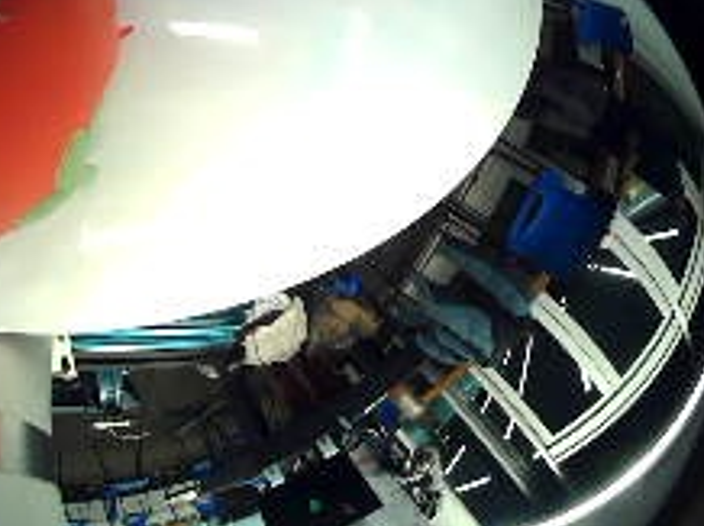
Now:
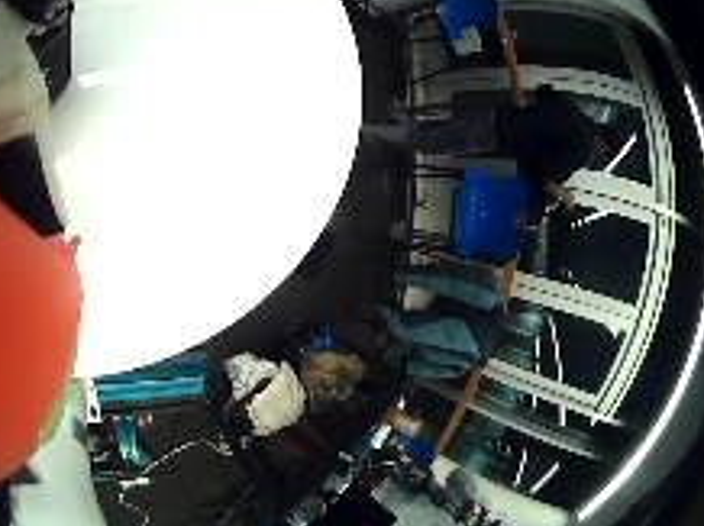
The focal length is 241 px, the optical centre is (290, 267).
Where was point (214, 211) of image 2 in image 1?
[394, 67]
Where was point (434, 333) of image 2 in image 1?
[458, 319]
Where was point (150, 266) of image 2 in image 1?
[237, 120]
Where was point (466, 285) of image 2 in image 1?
[504, 283]
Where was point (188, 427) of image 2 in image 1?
hidden
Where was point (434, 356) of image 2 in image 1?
[444, 339]
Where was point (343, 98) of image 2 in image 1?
[528, 36]
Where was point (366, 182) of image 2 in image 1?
hidden
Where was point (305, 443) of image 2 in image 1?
[288, 380]
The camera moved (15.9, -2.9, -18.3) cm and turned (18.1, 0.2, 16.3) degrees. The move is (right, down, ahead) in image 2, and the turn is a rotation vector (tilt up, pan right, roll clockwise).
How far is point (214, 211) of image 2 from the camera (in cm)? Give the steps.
Same point in image 1: (394, 67)
Lens distortion: too large to triangulate
Estimated depth ≈ 36.7 cm
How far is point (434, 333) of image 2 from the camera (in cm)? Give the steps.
Same point in image 1: (458, 319)
Lens distortion: too large to triangulate
Estimated depth ≈ 113.0 cm
